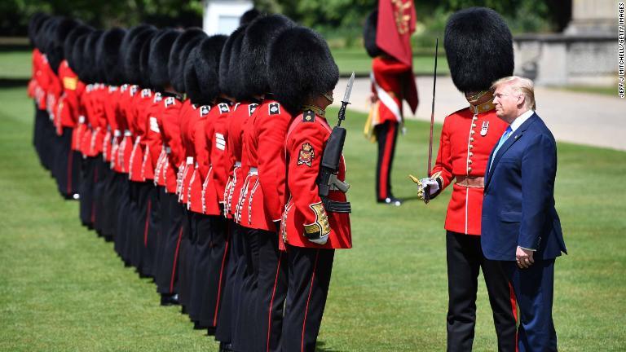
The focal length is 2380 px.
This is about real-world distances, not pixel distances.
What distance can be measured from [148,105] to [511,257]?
255 inches

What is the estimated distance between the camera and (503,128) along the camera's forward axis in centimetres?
1234

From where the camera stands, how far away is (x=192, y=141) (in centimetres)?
1512

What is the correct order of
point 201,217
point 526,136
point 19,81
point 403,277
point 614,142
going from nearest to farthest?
point 526,136, point 201,217, point 403,277, point 614,142, point 19,81

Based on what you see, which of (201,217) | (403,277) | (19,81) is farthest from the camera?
(19,81)

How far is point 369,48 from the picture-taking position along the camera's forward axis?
2580 cm

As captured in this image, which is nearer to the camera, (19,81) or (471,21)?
(471,21)

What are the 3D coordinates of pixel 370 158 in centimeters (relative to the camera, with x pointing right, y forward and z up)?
(82, 3397, 25)

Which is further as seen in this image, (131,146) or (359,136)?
(359,136)

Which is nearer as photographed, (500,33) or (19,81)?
(500,33)

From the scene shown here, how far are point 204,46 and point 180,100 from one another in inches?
52.7

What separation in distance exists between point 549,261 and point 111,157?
943cm

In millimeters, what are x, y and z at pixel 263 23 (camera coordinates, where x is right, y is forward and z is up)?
(-285, 13742, 884)

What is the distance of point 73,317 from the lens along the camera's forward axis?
16.2 meters

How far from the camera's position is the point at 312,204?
11594 mm

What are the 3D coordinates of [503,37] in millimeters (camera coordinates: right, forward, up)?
(1024, 12781, 748)

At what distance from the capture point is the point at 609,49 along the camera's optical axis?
59.7m

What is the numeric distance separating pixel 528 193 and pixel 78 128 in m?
13.4

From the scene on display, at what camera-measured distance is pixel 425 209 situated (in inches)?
981

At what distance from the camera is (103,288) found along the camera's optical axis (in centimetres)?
1794

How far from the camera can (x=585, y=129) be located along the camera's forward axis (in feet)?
127

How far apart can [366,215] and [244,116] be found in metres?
11.1

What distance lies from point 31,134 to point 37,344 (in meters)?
27.6
